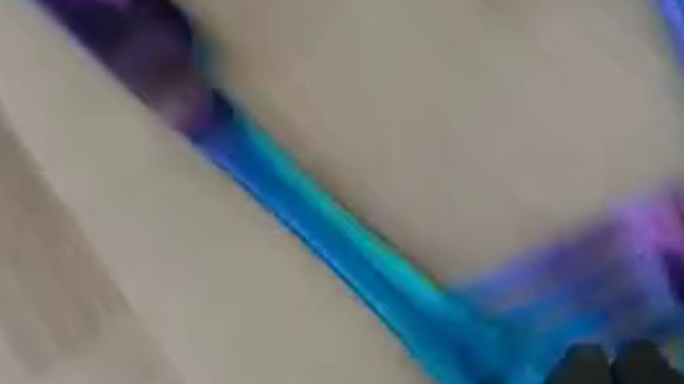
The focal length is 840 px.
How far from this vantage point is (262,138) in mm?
175

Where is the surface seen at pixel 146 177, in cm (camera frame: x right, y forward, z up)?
(-3.9, 18.9, 0.3)

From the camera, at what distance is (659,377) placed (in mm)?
86

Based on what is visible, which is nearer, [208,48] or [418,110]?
[418,110]

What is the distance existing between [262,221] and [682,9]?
91 millimetres

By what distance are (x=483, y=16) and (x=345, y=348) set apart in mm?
69

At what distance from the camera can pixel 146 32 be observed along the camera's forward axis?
186mm

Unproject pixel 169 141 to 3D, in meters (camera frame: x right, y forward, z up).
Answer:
(-0.035, 0.188, 0.010)

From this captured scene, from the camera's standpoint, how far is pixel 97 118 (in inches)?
7.74

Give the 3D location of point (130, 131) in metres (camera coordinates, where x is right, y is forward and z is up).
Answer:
(-0.043, 0.192, 0.013)

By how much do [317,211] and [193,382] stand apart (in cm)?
4.4

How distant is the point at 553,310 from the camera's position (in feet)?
0.482

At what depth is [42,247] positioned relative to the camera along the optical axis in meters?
0.198

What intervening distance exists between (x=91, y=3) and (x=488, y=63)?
0.279ft

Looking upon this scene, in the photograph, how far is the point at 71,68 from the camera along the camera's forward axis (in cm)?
20.1

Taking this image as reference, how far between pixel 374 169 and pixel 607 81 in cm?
4.8

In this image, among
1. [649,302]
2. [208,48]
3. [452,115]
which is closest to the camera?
[649,302]

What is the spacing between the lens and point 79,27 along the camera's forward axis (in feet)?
0.629

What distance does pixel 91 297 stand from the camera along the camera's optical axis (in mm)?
191

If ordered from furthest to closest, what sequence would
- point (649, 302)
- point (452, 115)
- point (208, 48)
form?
point (208, 48), point (452, 115), point (649, 302)

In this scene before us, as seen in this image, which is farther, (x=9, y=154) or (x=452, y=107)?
(x=9, y=154)

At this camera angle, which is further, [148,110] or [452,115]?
[148,110]
